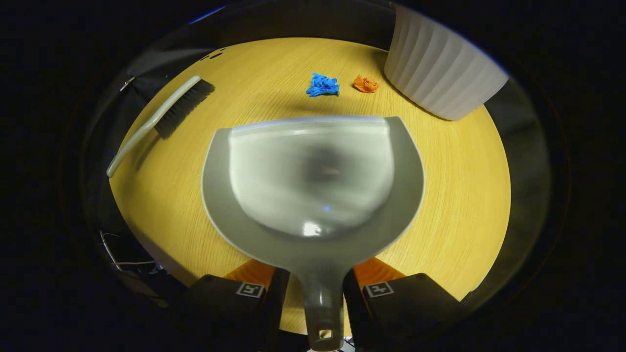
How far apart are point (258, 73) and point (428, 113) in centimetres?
31.4

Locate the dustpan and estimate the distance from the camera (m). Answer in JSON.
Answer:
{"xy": [313, 185], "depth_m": 0.156}

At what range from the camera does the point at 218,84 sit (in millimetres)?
217

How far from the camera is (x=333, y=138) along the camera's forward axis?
164 millimetres

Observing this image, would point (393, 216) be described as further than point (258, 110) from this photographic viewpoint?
No

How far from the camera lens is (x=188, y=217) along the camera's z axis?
0.485ft

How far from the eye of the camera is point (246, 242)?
11.9cm

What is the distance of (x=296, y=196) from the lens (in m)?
0.154

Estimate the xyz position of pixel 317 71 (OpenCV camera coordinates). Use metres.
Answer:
(0.006, -0.215, 0.212)

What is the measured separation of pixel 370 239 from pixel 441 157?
163 mm

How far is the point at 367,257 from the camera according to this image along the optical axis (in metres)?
0.108

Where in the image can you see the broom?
[161, 117]

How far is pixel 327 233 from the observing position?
0.472 ft

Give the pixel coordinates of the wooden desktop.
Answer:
(455,195)

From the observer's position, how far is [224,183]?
5.95 inches

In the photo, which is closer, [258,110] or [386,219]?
[386,219]

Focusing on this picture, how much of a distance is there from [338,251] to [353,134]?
0.446 ft

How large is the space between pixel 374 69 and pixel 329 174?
27.0 cm

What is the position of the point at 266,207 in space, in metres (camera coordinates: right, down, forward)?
(-0.048, 0.032, 0.153)
